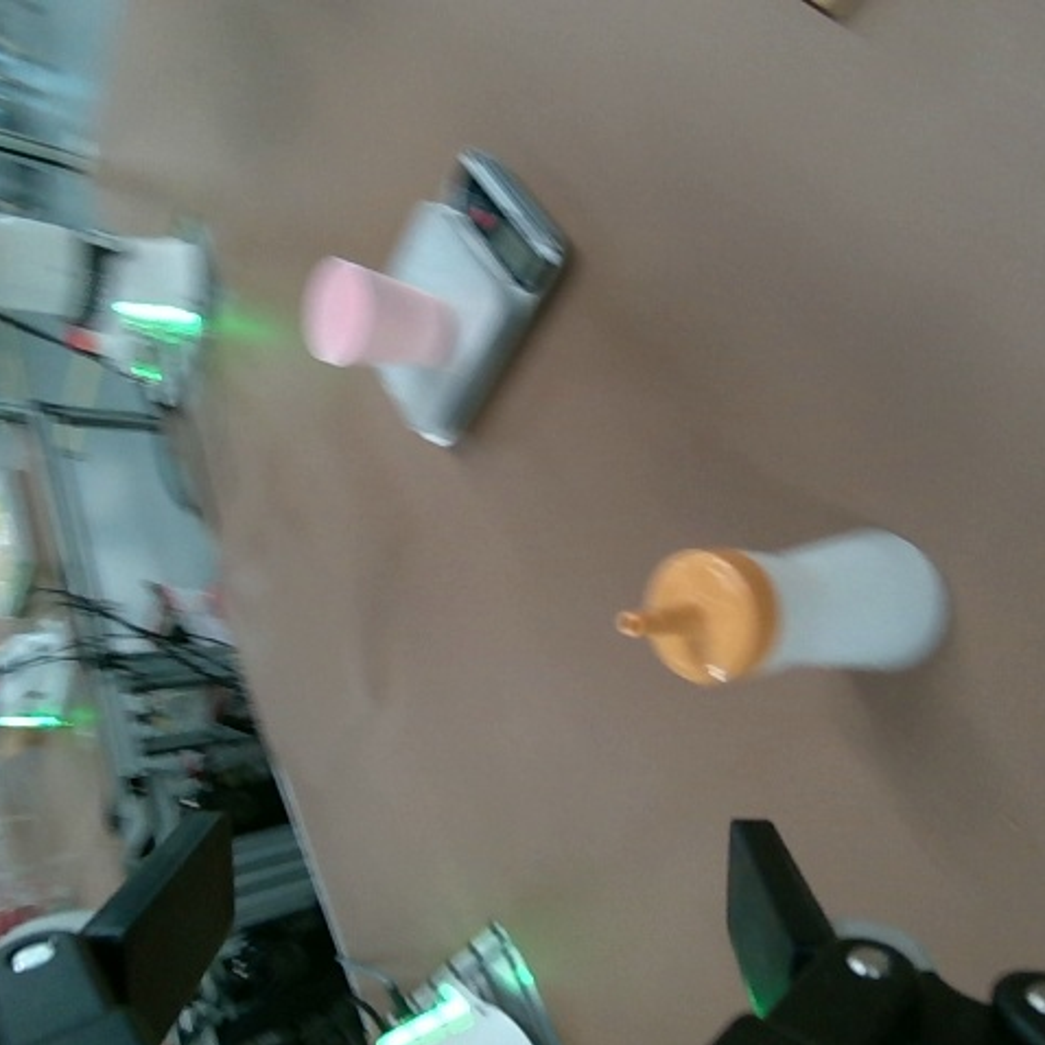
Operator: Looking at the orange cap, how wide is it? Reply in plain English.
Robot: About 5.7 cm across.
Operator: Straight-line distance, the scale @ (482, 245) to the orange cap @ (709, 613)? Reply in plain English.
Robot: That's roughly 43.1 cm.
